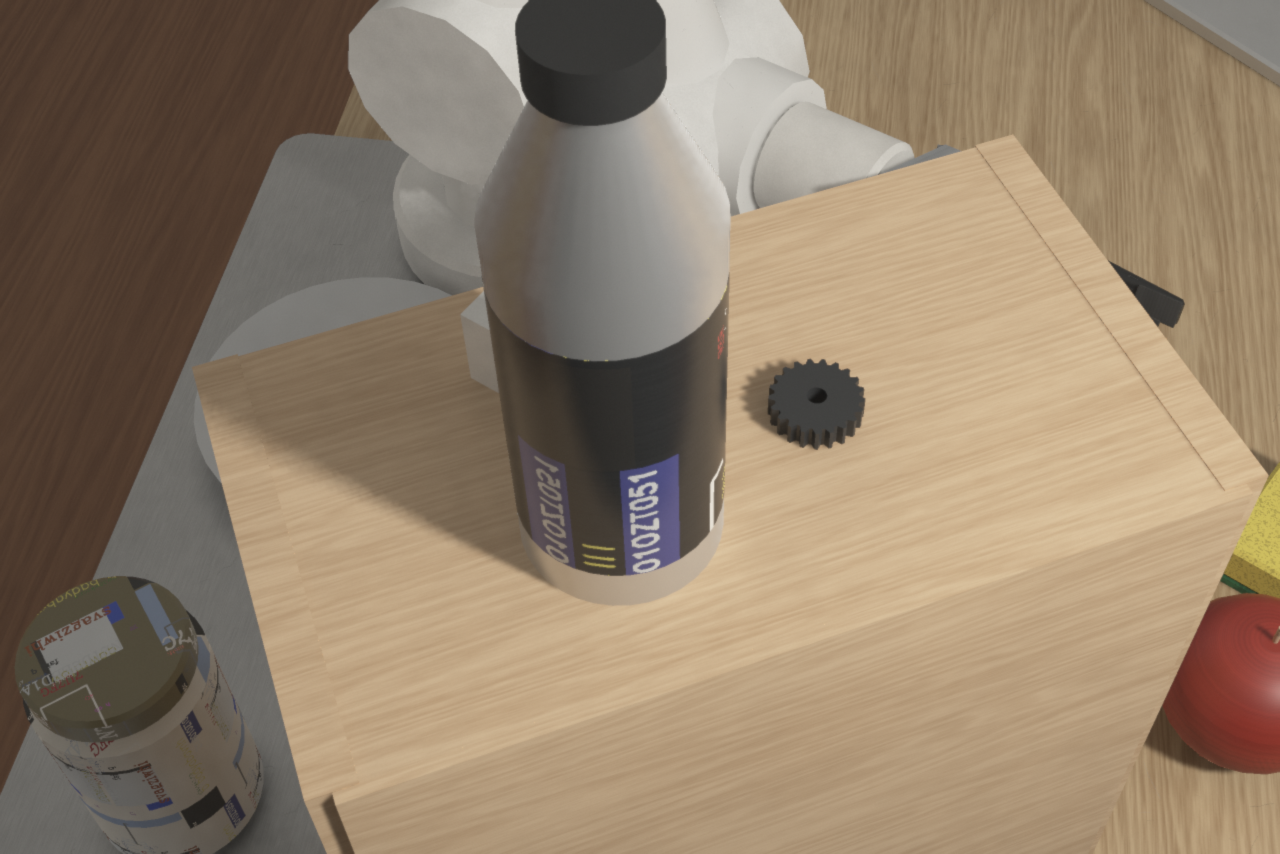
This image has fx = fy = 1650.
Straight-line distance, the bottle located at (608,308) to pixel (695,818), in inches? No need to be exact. 8
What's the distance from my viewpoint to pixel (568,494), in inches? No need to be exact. 16
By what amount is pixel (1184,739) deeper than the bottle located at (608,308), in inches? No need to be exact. 14
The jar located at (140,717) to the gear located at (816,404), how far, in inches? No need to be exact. 12
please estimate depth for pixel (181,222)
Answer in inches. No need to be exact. 85
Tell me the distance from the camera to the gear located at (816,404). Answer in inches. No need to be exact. 19
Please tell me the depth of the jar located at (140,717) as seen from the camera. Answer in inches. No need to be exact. 24
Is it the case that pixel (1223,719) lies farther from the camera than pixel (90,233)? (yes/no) No
